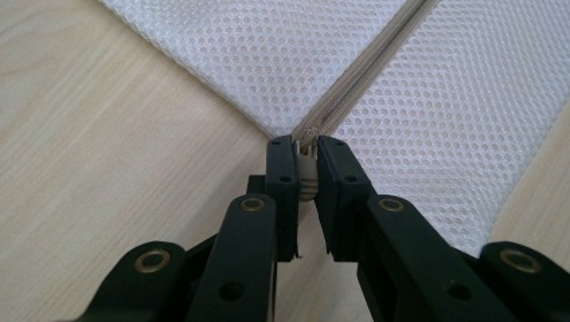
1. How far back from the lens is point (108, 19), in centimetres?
It's about 13.5 cm away.
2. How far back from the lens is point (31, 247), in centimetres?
It's about 11.2 cm away.
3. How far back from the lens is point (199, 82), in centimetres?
It's about 13.1 cm away.
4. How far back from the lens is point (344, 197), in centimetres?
It's about 7.7 cm away.
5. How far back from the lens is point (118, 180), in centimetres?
It's about 11.9 cm away.
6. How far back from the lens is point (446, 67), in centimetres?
It's about 13.9 cm away.
